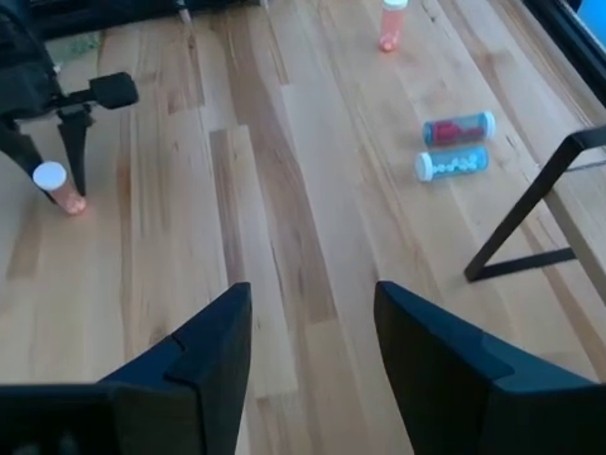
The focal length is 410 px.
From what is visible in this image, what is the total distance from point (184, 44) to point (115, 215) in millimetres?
253

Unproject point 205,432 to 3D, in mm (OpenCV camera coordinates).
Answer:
(-15, 32, 62)

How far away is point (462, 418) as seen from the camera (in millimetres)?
66

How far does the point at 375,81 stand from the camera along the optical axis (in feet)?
1.538

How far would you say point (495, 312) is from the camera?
0.344 m

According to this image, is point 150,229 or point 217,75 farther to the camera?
point 217,75

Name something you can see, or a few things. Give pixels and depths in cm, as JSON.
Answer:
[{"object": "bottle", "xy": [58, 187], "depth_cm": 35.6}]

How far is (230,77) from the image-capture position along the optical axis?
48.4cm

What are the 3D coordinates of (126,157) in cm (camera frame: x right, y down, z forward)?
(-19.2, -7.6, 43.5)

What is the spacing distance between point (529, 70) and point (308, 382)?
1.349ft

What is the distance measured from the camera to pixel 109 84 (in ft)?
1.165

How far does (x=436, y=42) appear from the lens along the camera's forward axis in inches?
19.44

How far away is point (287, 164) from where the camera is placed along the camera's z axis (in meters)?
0.421

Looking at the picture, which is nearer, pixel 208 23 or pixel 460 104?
pixel 460 104

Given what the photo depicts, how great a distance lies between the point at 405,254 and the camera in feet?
1.216

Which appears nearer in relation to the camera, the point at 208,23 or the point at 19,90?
the point at 19,90

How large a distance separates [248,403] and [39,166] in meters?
0.270

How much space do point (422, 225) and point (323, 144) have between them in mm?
131
